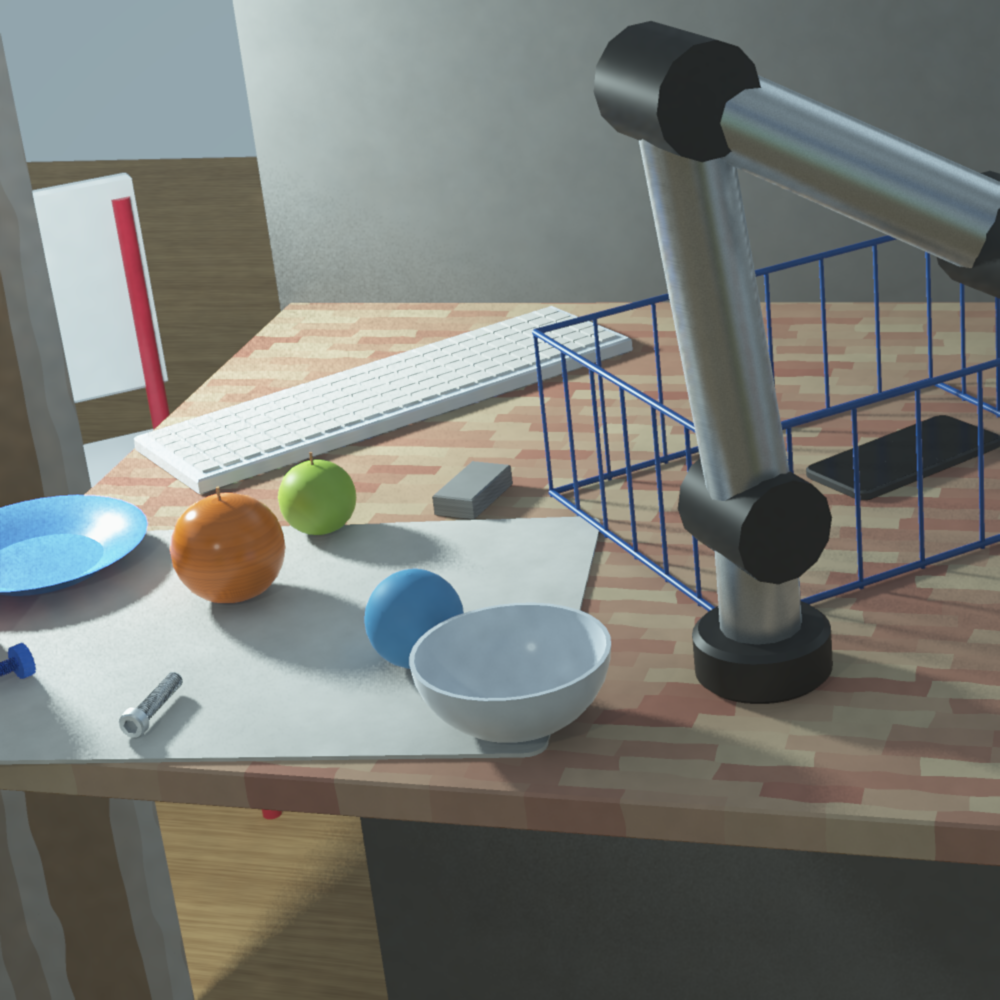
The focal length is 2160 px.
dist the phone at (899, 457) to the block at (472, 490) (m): 0.33
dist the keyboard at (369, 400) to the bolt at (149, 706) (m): 0.52
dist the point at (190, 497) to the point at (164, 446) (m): 0.09
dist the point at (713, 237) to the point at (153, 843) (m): 1.51
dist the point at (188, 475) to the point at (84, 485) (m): 0.63
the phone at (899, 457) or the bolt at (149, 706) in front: bolt
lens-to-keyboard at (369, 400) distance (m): 1.87
